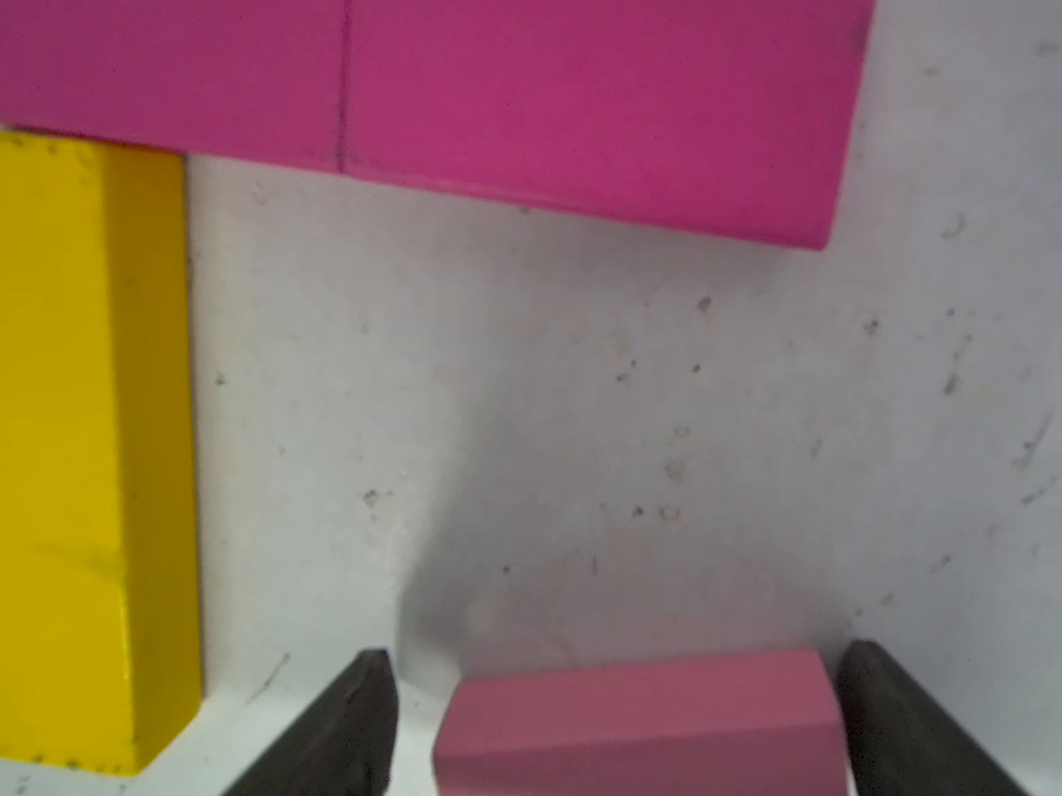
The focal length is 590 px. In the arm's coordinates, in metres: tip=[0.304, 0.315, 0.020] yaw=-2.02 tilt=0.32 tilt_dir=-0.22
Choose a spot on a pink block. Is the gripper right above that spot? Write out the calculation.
Pink block: at (666, 772)
Spot straight below the gripper: (616, 679)
Offset right in the image ≈ 0.008 m
Offset up in the image ≈ -0.005 m
Image right, in the arm's axes = (cos(yaw), sin(yaw)) = (cos(-2.02), sin(-2.02)) = (-0.434, -0.901)
Image up, in the arm's axes = (-sin(yaw), cos(yaw)) = (0.901, -0.434)
Move = offset right × image right + offset up × image up = 0.008 × (-0.434, -0.901) + (-0.005) × (0.901, -0.434) = (-0.008, -0.005) m
Target = tip + move = (0.304, 0.315) + (-0.008, -0.005) = (0.296, 0.310) m
Length of the move = √((-0.008)² + (-0.005)²) = 0.009 m
Lined up (within 0.02 m)? 0.009 < 0.02, so yes
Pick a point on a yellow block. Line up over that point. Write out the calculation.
Yellow block: at (43, 226)
Spot straight below the gripper: (616, 679)
Offset right in the image ≈ -0.078 m
Offset up in the image ≈ 0.067 m
Image right, in the arm's axes = (cos(yaw), sin(yaw)) = (cos(-2.02), sin(-2.02)) = (-0.434, -0.901)
Image up, in the arm's axes = (-sin(yaw), cos(yaw)) = (0.901, -0.434)
Move = offset right × image right + offset up × image up = -0.078 × (-0.434, -0.901) + 0.067 × (0.901, -0.434) = (0.094, 0.041) m
Target = tip + move = (0.304, 0.315) + (0.094, 0.041) = (0.398, 0.356) m
Length of the move = √(0.094² + 0.041²) = 0.103 m
Lined up already (within 0.02 m)? 0.103 ≥ 0.02, so no
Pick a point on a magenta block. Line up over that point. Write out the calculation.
Magenta block: at (567, 77)
Spot straight below the gripper: (616, 679)
Offset right in the image ≈ -0.006 m
Offset up in the image ≈ 0.084 m
Image right, in the arm's axes = (cos(yaw), sin(yaw)) = (cos(-2.02), sin(-2.02)) = (-0.434, -0.901)
Image up, in the arm's axes = (-sin(yaw), cos(yaw)) = (0.901, -0.434)
Move = offset right × image right + offset up × image up = -0.006 × (-0.434, -0.901) + 0.084 × (0.901, -0.434) = (0.078, -0.031) m
Target = tip + move = (0.304, 0.315) + (0.078, -0.031) = (0.382, 0.284) m
Length of the move = √(0.078² + (-0.031)²) = 0.084 m
Lined up already (within 0.02 m)? 0.084 ≥ 0.02, so no
